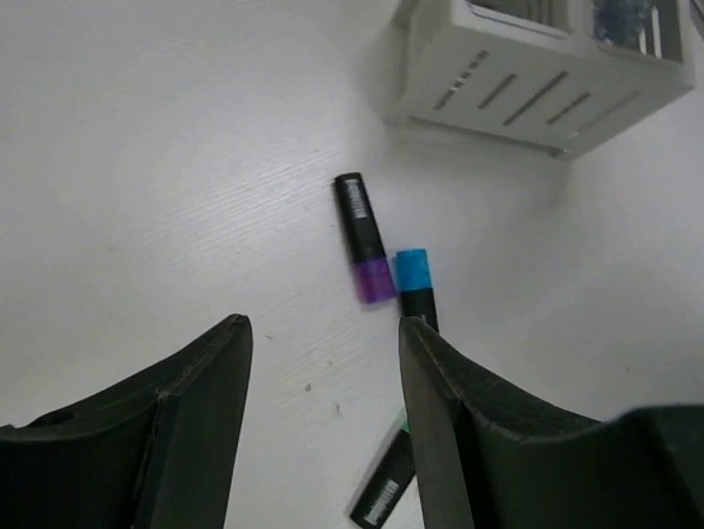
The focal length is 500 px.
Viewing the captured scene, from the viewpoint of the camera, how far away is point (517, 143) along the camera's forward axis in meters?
0.46

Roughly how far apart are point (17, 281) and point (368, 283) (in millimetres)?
241

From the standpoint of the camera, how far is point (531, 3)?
374mm

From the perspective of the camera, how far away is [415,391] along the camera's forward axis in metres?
0.12

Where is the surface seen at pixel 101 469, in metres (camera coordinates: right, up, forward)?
(-0.030, -0.024, 0.058)

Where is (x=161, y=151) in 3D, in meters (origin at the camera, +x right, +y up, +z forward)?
(-0.142, 0.084, 0.367)

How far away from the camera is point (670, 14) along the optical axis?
14.39 inches

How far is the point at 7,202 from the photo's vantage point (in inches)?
13.08

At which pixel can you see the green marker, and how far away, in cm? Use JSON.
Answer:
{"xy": [382, 497], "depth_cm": 34.7}

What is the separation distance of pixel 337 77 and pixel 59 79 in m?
0.21

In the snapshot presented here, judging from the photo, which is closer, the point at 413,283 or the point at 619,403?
the point at 413,283

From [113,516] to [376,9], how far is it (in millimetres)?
465

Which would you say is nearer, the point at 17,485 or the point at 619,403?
the point at 17,485

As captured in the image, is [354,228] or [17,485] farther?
[354,228]

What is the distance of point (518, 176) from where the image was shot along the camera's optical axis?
1.475 feet

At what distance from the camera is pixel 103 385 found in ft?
1.07

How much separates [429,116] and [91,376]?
1.042ft

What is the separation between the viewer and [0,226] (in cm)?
32.8
